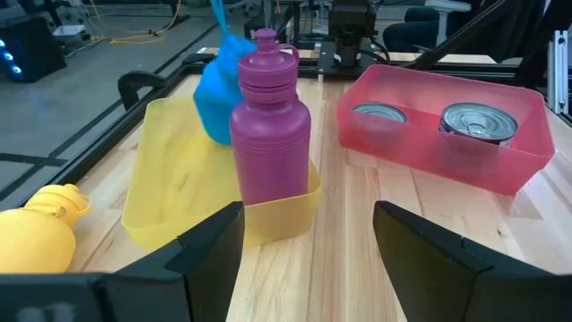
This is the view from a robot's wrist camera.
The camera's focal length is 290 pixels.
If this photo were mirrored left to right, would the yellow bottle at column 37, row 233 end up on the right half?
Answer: yes
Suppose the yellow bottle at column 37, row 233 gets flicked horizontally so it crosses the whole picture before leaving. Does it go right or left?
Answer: right
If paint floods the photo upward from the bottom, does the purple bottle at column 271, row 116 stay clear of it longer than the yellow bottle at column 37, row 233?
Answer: yes
